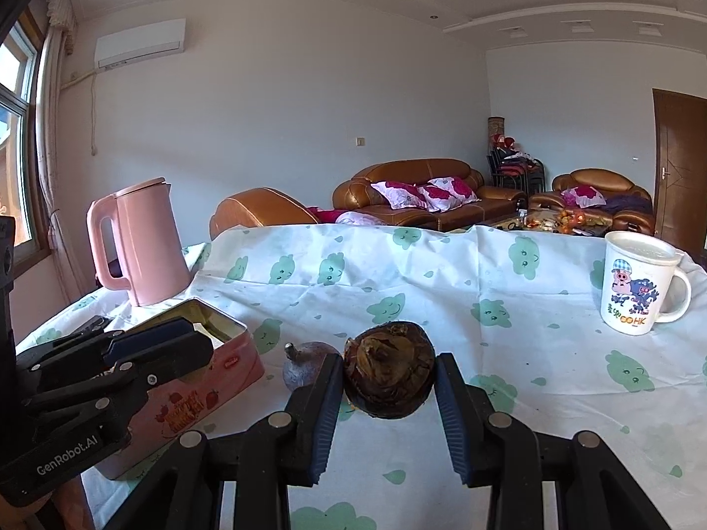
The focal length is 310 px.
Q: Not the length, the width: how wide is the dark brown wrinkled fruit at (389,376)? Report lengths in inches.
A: 1.3
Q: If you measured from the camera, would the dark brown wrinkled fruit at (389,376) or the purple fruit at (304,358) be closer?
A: dark brown wrinkled fruit
